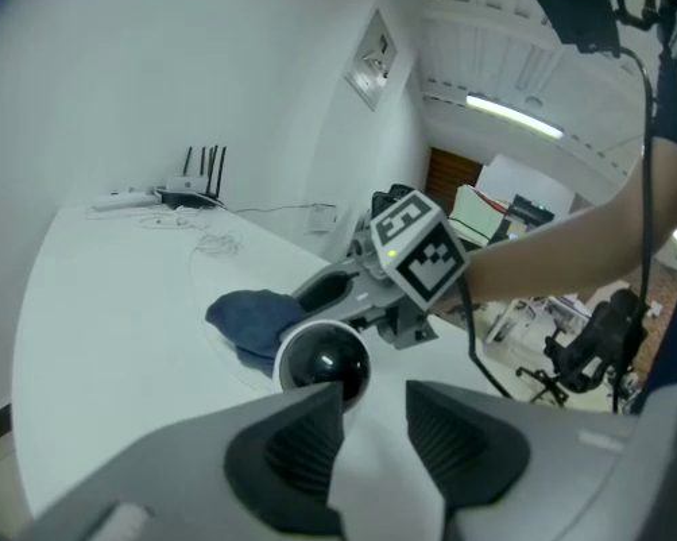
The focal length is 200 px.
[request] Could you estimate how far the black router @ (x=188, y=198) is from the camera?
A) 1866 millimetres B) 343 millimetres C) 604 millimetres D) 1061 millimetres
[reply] C)
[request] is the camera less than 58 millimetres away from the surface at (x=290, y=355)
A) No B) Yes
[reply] A)
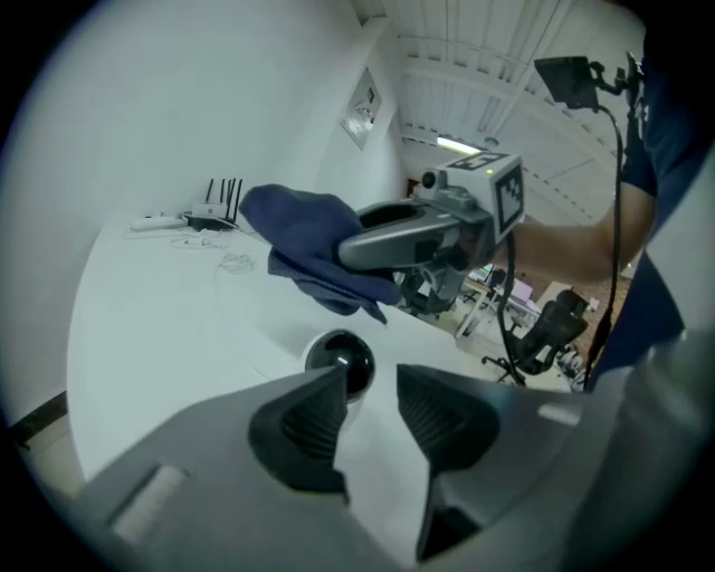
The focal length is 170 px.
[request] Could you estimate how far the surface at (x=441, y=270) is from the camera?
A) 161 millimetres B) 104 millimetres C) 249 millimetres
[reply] A)
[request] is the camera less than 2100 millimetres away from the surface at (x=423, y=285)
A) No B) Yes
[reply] B)
